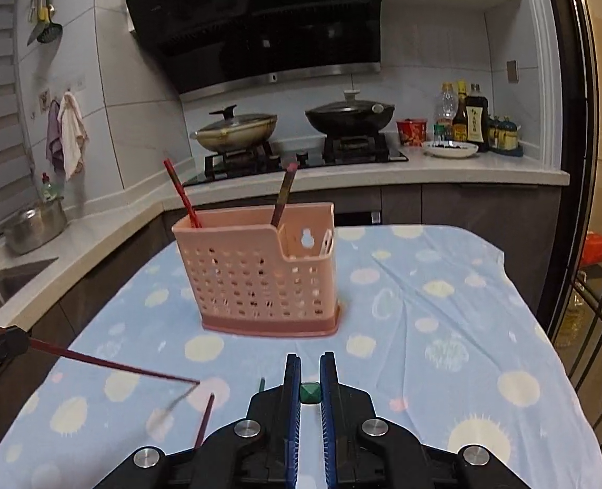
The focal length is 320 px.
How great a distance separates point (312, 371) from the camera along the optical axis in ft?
1.073

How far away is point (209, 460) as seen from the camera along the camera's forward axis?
5.6cm

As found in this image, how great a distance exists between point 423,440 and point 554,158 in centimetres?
107.3

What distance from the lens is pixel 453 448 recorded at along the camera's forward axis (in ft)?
0.706

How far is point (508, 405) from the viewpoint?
0.240 m

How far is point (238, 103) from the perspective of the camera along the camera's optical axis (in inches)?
54.56

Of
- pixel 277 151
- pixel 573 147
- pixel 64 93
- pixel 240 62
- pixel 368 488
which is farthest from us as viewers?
pixel 277 151

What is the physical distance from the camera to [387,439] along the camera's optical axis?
6.2 cm

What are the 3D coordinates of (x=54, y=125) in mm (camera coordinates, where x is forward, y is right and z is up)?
(849, -856, 450)

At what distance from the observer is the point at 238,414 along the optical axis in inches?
11.21

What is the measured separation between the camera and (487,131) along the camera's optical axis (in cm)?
105.2

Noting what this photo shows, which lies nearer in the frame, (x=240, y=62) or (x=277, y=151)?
(x=240, y=62)

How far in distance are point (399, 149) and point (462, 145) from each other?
0.245 metres

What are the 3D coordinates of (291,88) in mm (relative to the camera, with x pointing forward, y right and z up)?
(1337, -47, 695)

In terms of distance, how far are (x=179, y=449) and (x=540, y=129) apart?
4.283ft

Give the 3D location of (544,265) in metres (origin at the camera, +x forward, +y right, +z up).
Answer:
(0.935, 0.874, -0.047)

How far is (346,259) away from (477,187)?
22.70 inches

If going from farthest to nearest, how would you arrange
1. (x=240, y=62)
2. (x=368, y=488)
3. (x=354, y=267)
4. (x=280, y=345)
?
(x=240, y=62), (x=354, y=267), (x=280, y=345), (x=368, y=488)

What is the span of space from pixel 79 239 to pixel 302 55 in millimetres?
1066

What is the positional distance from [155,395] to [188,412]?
0.177 feet

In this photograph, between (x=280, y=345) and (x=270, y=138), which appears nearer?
(x=280, y=345)

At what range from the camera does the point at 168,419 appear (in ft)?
0.925
